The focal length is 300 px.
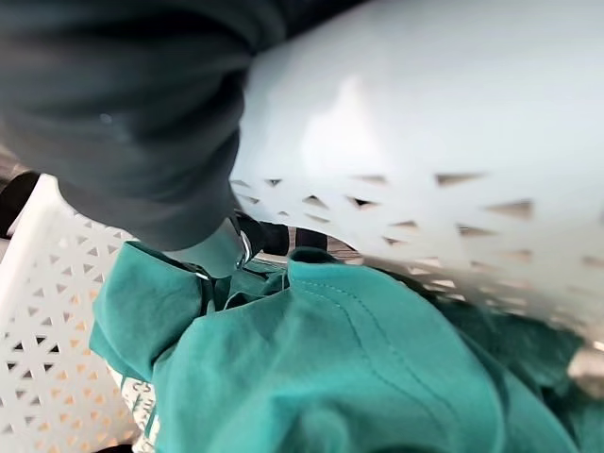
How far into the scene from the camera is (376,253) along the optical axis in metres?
0.086

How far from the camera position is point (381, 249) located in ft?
0.275

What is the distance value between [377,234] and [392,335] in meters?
0.031

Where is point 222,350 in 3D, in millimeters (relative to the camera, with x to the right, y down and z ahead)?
(-24, 41, 109)

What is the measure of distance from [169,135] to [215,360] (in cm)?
8.1

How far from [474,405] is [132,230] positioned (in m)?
0.113

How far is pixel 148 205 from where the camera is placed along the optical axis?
0.077m

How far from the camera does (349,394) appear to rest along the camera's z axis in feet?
0.306

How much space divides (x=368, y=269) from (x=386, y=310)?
0.013m

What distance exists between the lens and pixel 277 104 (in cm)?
6.6

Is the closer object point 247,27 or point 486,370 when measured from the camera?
point 247,27

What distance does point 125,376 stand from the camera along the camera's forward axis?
0.152 meters

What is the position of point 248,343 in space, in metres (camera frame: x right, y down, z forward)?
(-0.014, 0.038, 0.109)

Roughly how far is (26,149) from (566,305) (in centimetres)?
14.2

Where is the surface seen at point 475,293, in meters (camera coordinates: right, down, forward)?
(0.060, 0.017, 0.095)

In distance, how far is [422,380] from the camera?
0.089m

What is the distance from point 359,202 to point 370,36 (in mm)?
35

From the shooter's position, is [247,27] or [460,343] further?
[460,343]

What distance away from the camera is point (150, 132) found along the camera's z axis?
0.062 meters

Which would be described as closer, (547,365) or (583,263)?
(583,263)

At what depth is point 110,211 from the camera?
8.4cm
